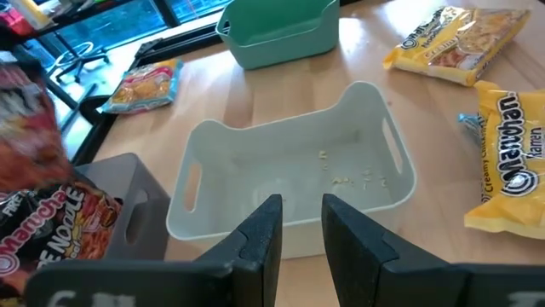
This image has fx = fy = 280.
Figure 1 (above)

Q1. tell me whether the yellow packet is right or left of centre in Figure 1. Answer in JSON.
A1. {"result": "right"}

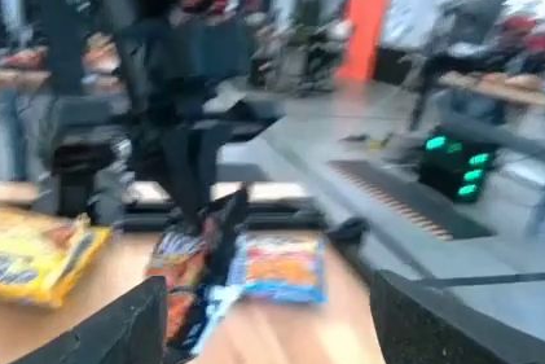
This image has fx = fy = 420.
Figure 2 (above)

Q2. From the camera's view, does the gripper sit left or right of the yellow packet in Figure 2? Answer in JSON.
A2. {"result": "right"}

